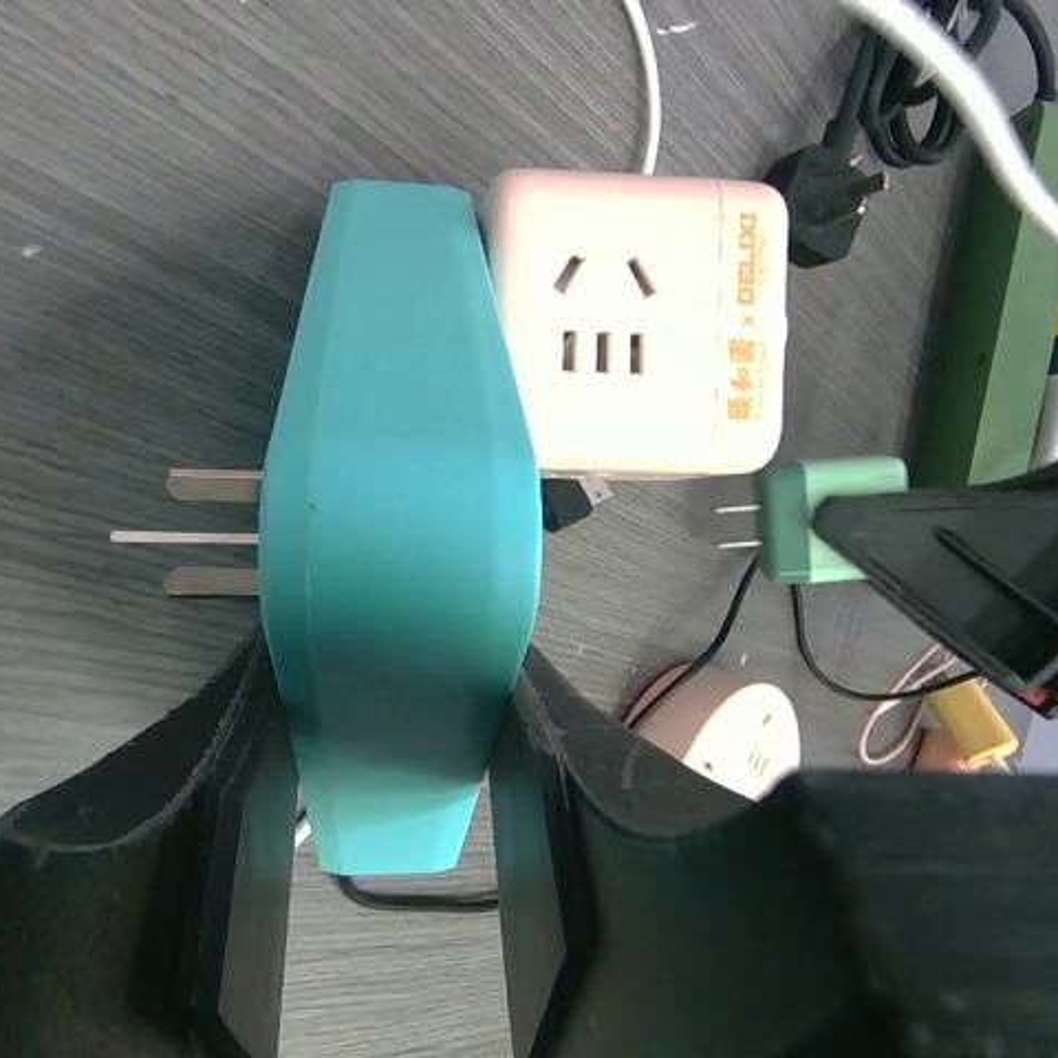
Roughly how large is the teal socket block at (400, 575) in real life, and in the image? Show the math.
Physical size ≈ 13.1 cm
Opposite edges: (400, 184), (400, 873)
Size in pixels = 873 − 184 = 689 px
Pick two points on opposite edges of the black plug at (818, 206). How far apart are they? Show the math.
Physical size ≈ 3.6 cm
Opposite edges: (768, 177), (855, 228)
Size in pixels = √((855 − 768)² + (228 − 177)²) = 101 px
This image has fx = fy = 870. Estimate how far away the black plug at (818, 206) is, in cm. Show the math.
Depth = focal length × physical size ÷ size in pixels = 870 × 3.6 ÷ 101 = 31.0 cm
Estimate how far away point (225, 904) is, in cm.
7.9
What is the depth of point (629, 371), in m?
0.159
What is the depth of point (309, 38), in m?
0.190
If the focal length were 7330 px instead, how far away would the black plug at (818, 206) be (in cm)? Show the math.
Depth = focal length × physical size ÷ size in pixels = 7330 × 3.6 ÷ 101 = 261.3 cm
